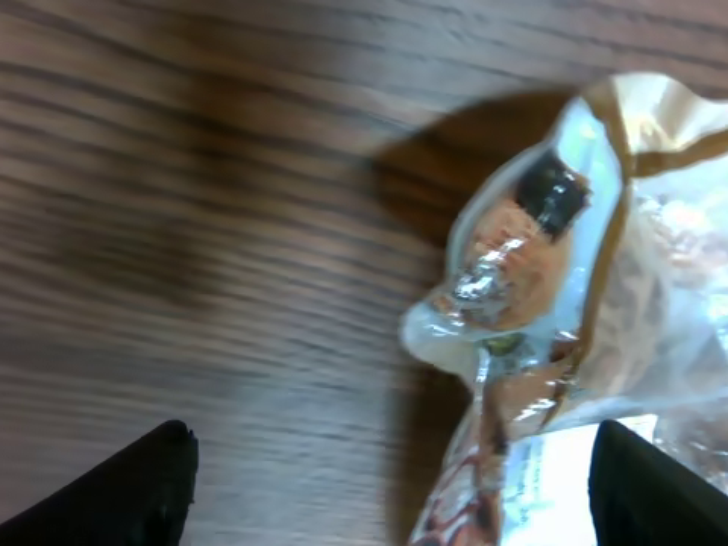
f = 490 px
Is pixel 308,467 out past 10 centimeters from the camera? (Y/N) Y
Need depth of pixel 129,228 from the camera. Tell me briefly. Around 11.5 centimeters.
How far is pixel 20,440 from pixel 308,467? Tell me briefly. About 7.4 centimeters apart.
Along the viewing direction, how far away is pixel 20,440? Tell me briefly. The depth is 12.9 centimeters.
